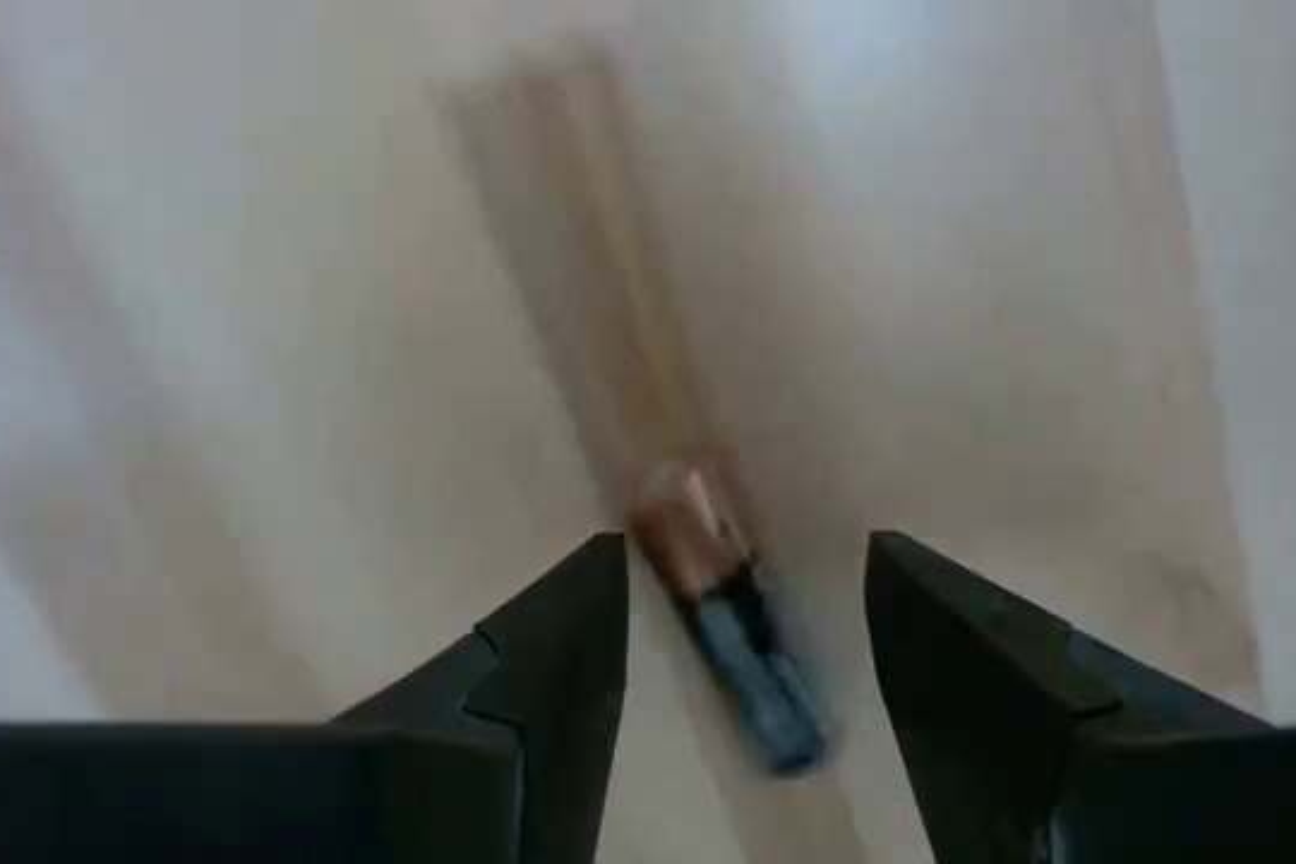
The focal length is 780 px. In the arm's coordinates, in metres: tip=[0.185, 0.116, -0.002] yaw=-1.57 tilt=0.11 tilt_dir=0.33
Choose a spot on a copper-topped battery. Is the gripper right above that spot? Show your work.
Copper-topped battery: pixel (721, 610)
Going straight down, the gripper lands at: (744, 545)
Error right in the picture ≈ -0.004 m
Error up in the picture ≈ -0.011 m
Picture right, in the arm's axes = (cos(yaw), sin(yaw)) = (cos(-1.57), sin(-1.57)) = (0.001, -1.000)
Picture up, in the arm's axes = (-sin(yaw), cos(yaw)) = (1.000, 0.001)
Move = error right × picture right + error up × picture up = -0.004 × (0.001, -1.000) + (-0.011) × (1.000, 0.001) = (-0.011, 0.004) m
New position = tip + move = (0.185, 0.116) + (-0.011, 0.004) = (0.174, 0.120) m
Length of the move = √((-0.011)² + 0.004²) = 0.012 m
Lined up (within 0.02 m)? 0.012 < 0.02, so yes
